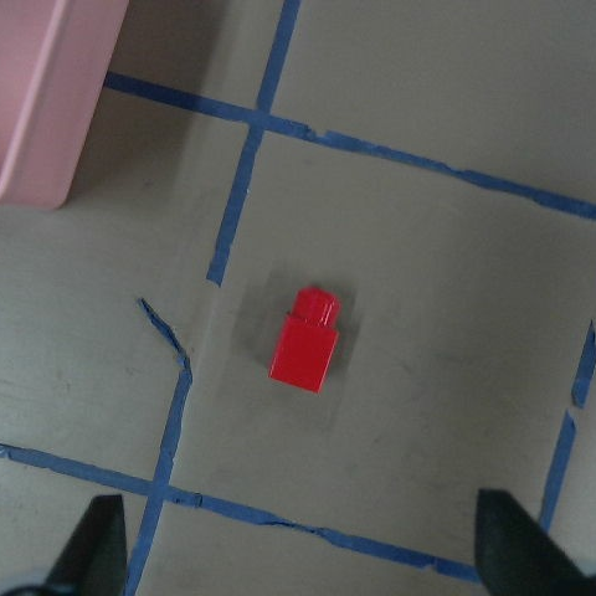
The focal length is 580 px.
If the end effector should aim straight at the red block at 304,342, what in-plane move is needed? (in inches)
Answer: 0.6 to the right and 0.6 up
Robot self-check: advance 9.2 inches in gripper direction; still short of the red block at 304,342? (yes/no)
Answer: no
